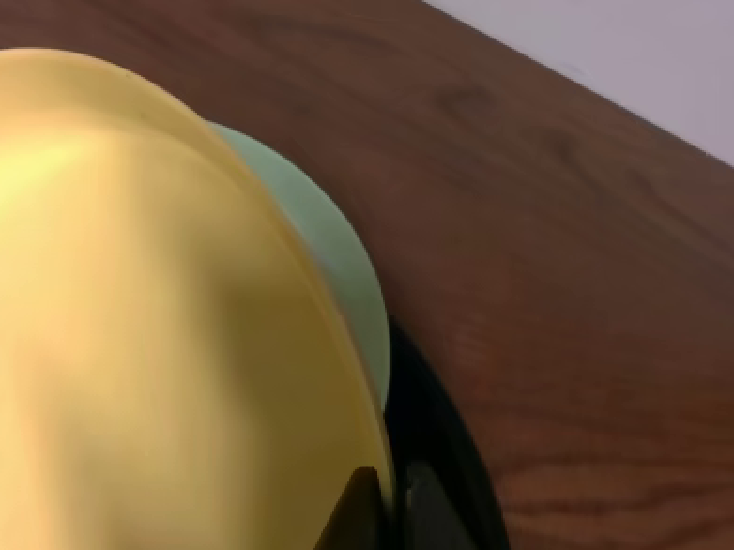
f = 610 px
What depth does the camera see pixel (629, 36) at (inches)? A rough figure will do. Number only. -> 17
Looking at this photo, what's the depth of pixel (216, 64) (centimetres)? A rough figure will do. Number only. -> 34
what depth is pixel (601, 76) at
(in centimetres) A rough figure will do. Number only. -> 47
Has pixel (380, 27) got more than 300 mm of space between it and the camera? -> yes
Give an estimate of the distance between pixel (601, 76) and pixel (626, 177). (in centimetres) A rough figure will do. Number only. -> 8
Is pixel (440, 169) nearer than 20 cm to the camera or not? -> no
